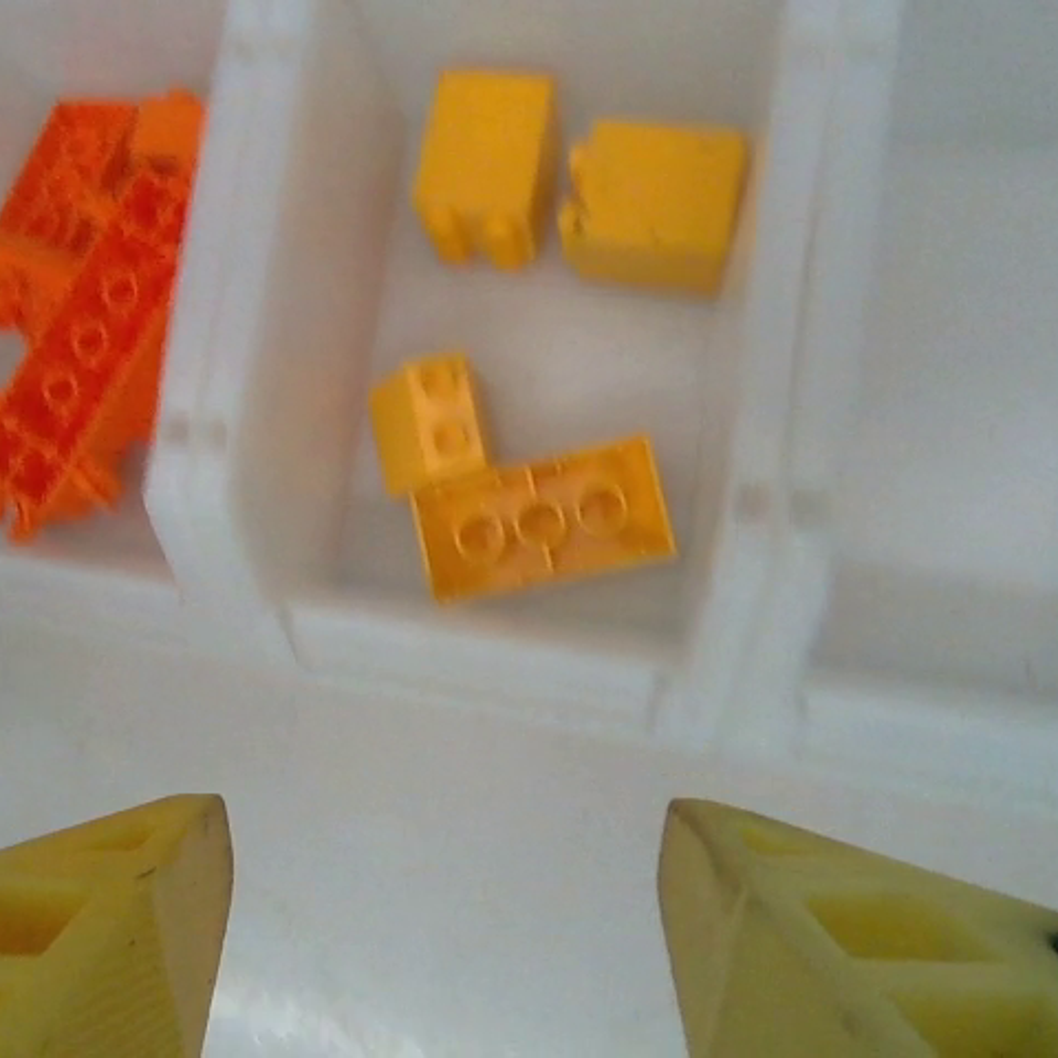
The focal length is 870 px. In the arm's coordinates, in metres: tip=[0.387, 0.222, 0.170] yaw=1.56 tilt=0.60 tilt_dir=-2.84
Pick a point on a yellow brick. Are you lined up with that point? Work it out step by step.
Yellow brick: pixel (490, 159)
Where the gripper would land if lowered straight down: (545, 717)
Gap right in the image ≈ -0.013 m
Gap up in the image ≈ 0.140 m
Image right, in the arm's axes = (cos(yaw), sin(yaw)) = (cos(1.56), sin(1.56)) = (0.011, 1.000)
Image up, in the arm's axes = (-sin(yaw), cos(yaw)) = (-1.000, 0.011)
Move = gap right * image right + gap up * image up = -0.013 * (0.011, 1.000) + 0.140 * (-1.000, 0.011) = (-0.140, -0.011) m
New position = tip + move = (0.387, 0.222) + (-0.140, -0.011) = (0.247, 0.211) m
Distance to move = sqrt((-0.140)^2 + (-0.011)^2) = 0.140 m
Lined up (within 0.02 m)? 0.140 >= 0.02, so no
